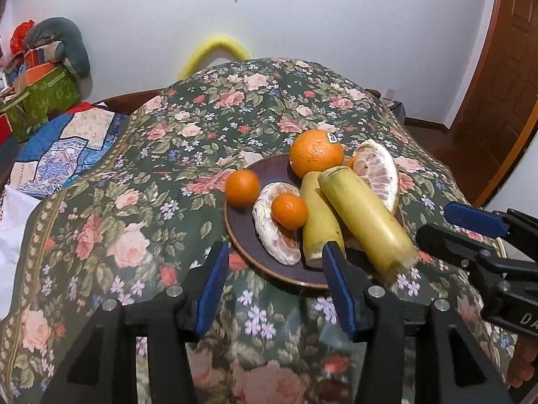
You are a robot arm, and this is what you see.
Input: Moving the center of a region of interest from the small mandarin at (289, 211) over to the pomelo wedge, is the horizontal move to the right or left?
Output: right
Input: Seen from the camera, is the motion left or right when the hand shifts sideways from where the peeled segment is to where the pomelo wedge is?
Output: right
